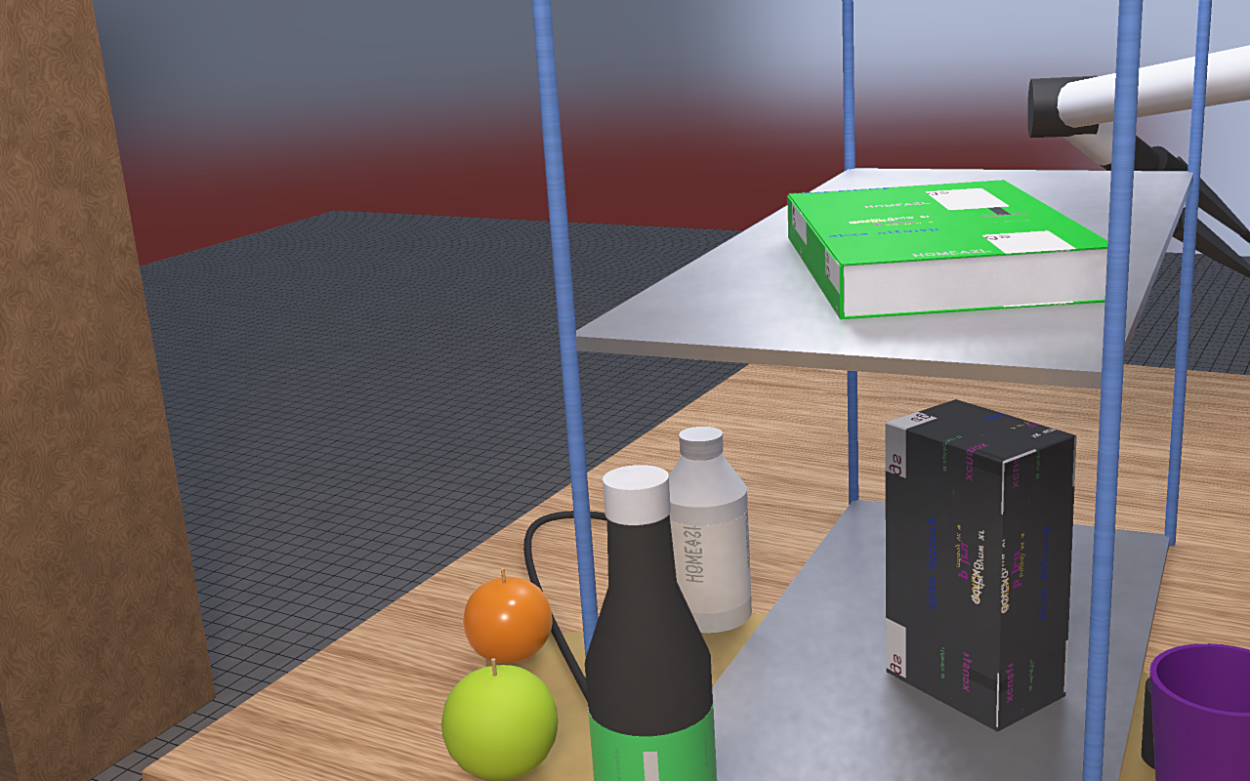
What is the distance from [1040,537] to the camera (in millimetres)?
783

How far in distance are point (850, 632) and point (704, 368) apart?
10.014 feet

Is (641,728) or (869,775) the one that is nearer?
(641,728)

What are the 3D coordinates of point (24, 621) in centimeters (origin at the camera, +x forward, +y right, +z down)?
(199.5, -87.6, 33.7)

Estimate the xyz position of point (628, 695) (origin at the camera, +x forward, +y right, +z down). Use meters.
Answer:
(0.621, 0.002, 0.139)

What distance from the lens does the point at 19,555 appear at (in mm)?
1975

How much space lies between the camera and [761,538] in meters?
1.103

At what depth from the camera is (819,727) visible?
0.819 m

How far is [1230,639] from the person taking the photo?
0.904 meters

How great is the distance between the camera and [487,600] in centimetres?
91.0

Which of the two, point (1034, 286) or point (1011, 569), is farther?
point (1011, 569)

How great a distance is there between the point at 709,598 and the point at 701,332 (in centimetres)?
34.8

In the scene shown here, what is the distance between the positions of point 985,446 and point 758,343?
0.705 feet

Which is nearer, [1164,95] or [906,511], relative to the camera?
[906,511]

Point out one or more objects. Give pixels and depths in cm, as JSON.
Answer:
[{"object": "box", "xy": [979, 558], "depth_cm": 78.2}]

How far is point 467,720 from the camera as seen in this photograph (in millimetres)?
774

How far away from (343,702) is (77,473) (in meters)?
1.314

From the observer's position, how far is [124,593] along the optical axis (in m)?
2.148
